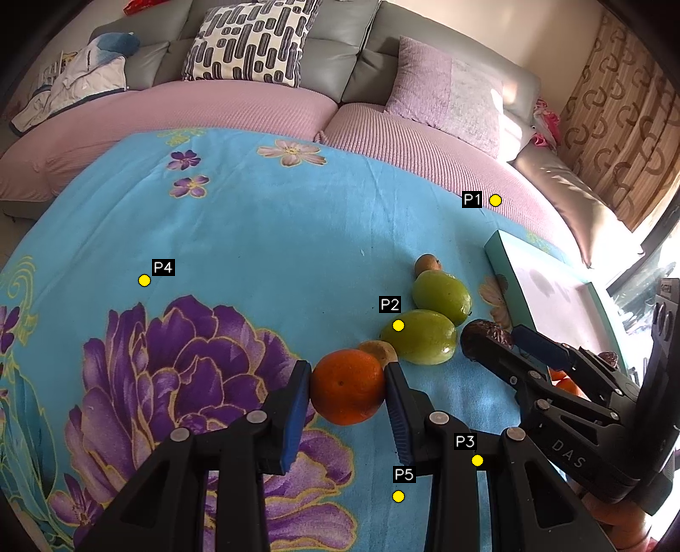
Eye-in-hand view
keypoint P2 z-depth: 16.2 cm
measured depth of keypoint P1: 43.2 cm
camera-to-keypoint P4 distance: 14.2 cm
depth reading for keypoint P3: 6.2 cm
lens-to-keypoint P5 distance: 11.5 cm
